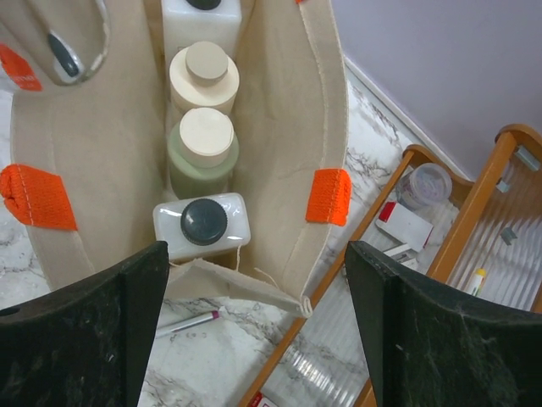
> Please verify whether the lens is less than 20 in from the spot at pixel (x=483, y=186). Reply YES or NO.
YES
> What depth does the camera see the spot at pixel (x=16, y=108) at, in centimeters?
It's about 19.3 cm away.
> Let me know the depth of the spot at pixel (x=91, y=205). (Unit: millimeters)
Around 225 mm.
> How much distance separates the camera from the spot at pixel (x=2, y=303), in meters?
The spot at pixel (x=2, y=303) sits about 0.356 m away.
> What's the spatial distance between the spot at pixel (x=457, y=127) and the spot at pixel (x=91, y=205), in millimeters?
Best guess: 521 mm.
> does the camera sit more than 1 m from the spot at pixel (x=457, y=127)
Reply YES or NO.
NO
